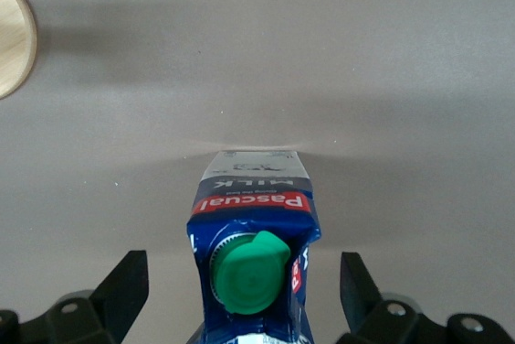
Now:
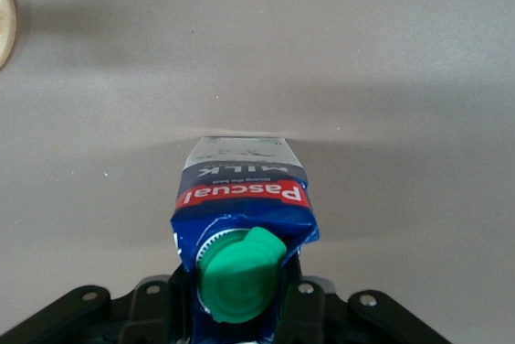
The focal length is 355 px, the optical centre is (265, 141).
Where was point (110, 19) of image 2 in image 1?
[123, 40]
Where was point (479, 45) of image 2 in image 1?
[465, 64]
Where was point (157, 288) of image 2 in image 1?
on the gripper
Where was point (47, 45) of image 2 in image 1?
[65, 63]
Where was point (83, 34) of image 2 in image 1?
[98, 53]
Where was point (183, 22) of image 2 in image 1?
[190, 43]
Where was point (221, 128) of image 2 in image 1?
[225, 141]
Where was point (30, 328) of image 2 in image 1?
on the gripper
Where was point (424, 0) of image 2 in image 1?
[413, 23]
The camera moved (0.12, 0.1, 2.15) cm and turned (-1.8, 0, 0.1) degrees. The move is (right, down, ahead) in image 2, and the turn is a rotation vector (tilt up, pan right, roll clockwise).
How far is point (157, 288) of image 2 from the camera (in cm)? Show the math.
Match in image 1: it moves with the camera, so can't triangulate
Depth by eye ≈ 11.7 cm
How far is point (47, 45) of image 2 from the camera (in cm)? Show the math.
Match in image 1: (65, 63)
Lens distortion: small
With the camera's turn undone = (65, 63) rotated by (1.8, 0, -0.1) degrees = (63, 52)
Disparity in x = 63 - 47 = 16 px
Pixels from centre = 63 - 265 = -202 px
Depth = (focal length × move right - pixels from centre × move ahead) / disparity = (355 × 0.12 - (-202) × 2.15) / 16 = (42.6 - (-434.3)) / 16 = 476.9 / 16 = 29.8 cm
